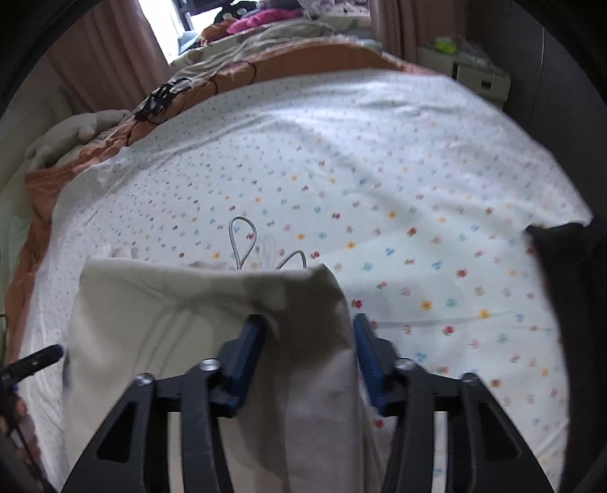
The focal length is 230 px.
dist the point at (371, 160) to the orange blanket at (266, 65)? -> ~41.9 centimetres
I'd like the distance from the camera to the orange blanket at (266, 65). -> ~40.1 centimetres
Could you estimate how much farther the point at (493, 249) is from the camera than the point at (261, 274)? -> ~3.1 centimetres
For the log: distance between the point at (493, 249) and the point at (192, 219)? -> ~32.0 centimetres
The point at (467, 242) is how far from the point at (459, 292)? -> ~4.8 centimetres
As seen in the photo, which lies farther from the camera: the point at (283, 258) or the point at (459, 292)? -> the point at (283, 258)
